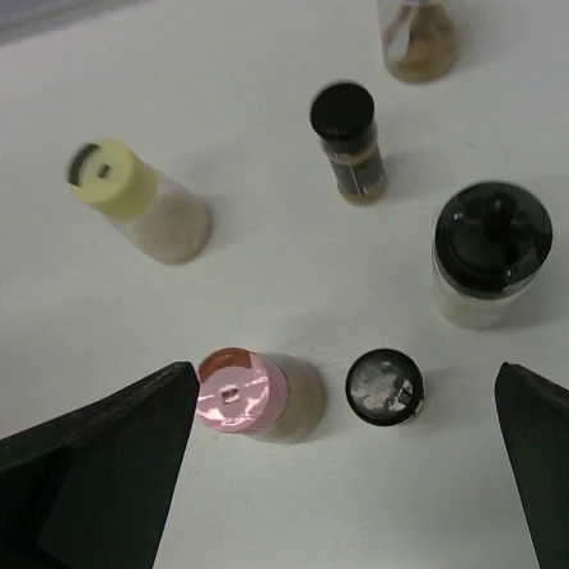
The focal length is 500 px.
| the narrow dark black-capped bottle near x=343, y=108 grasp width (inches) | 1.4 |
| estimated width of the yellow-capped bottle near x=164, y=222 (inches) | 2.0 |
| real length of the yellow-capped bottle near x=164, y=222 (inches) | 4.5 |
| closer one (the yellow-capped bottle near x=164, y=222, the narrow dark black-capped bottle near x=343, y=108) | narrow dark black-capped bottle |
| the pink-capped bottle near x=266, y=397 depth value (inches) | 10.5 |
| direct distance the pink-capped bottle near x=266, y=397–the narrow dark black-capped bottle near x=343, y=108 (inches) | 7.0 |
